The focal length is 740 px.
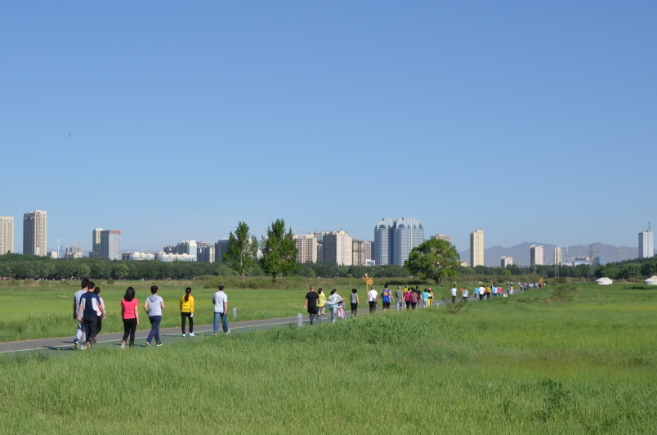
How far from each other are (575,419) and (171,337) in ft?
54.0

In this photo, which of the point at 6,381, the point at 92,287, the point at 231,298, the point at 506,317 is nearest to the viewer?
the point at 6,381

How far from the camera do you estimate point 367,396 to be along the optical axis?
40.1ft

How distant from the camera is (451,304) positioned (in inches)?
1752

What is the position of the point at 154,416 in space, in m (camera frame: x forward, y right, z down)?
(10.45, -2.51, 2.86)

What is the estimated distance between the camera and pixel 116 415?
34.8 feet

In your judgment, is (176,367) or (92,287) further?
(92,287)

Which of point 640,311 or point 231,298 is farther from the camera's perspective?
point 231,298

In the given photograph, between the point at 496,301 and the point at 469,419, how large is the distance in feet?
170

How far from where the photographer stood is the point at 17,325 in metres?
26.9

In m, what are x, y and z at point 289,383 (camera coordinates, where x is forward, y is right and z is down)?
(13.28, -0.70, 3.02)

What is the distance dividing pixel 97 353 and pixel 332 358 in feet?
18.3

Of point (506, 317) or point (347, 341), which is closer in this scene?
point (347, 341)

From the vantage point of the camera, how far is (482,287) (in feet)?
240

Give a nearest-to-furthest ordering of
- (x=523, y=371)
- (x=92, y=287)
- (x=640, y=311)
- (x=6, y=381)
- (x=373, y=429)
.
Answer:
(x=373, y=429) < (x=6, y=381) < (x=523, y=371) < (x=92, y=287) < (x=640, y=311)

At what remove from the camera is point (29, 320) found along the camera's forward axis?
2986 centimetres

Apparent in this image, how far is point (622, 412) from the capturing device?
1115 cm

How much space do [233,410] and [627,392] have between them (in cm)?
699

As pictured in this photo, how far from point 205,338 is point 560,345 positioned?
1052 centimetres

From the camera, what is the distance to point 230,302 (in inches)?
2288

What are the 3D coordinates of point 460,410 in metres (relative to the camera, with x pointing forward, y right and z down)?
(11.07, 1.98, 2.90)

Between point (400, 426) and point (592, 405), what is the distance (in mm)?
3542

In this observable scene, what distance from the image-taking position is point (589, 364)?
1821cm
